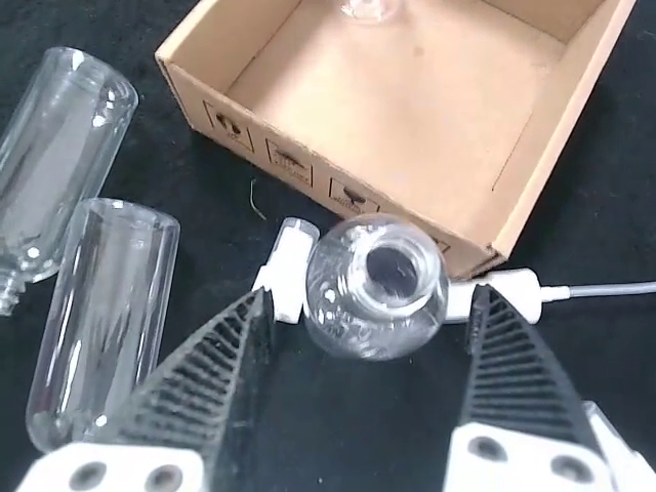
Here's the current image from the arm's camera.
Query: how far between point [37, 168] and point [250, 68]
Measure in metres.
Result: Looks like 0.111 m.
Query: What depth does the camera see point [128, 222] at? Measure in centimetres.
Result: Estimated at 18.9 cm.
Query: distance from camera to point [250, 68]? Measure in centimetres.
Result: Roughly 24.2 cm.
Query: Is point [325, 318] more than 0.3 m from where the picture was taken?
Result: No.
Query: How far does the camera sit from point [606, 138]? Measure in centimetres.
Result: Estimated at 23.9 cm.
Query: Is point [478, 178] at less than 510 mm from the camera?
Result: Yes.
